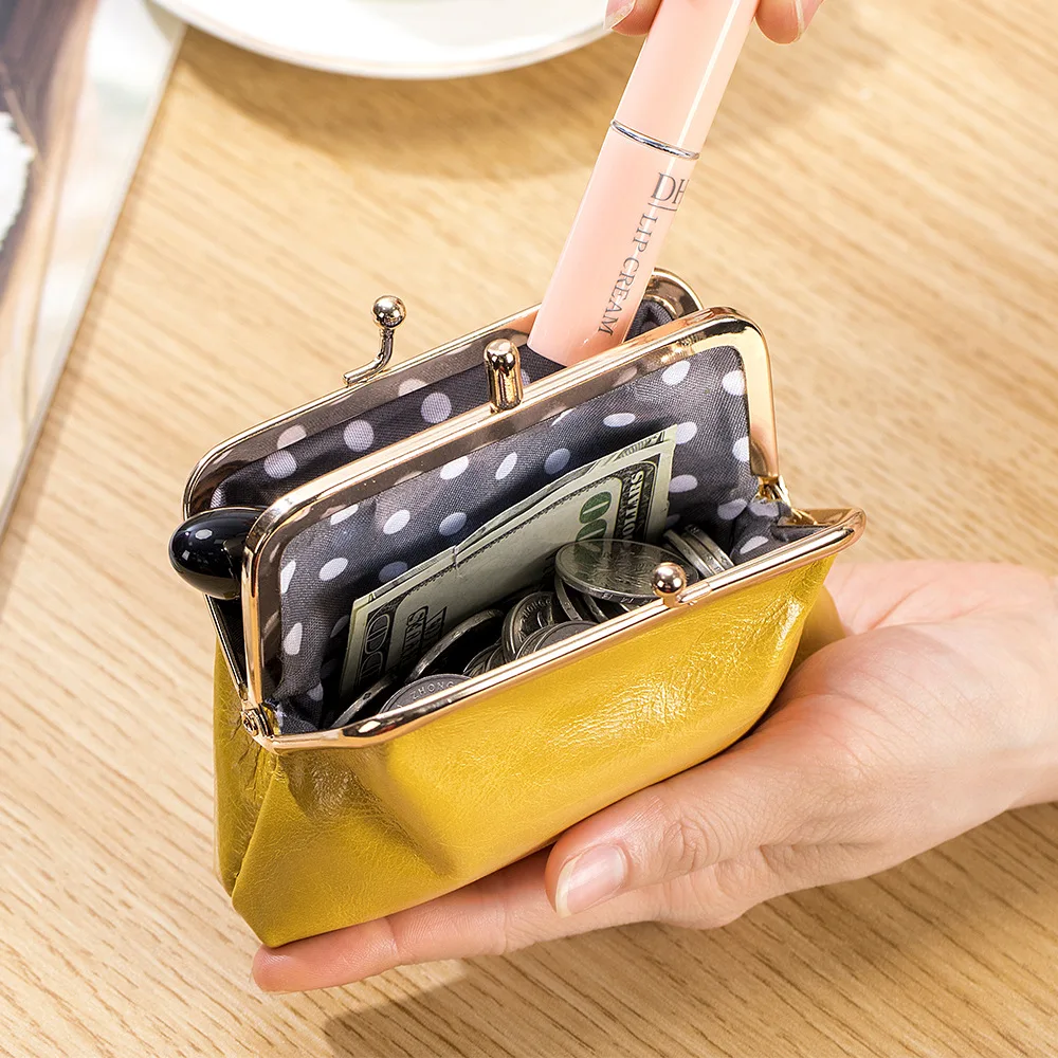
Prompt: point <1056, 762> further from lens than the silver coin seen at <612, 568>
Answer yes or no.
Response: yes

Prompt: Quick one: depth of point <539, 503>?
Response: I'd estimate 12.4in.

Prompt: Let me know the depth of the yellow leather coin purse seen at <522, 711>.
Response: I'd estimate 12.2in.

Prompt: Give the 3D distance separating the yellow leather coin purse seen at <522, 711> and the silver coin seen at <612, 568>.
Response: About 1.2in apart.

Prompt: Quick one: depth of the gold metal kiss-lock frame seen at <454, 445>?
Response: Close to 11.9in.

